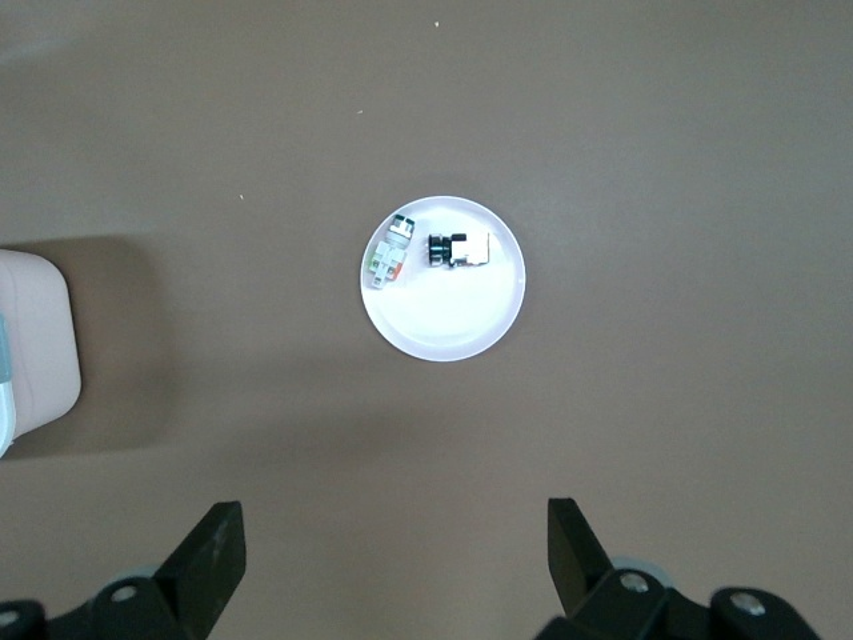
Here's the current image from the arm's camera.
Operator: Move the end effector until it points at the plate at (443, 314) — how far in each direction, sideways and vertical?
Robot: 0.030 meters right; 0.019 meters up
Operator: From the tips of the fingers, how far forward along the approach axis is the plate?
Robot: 0.436 meters
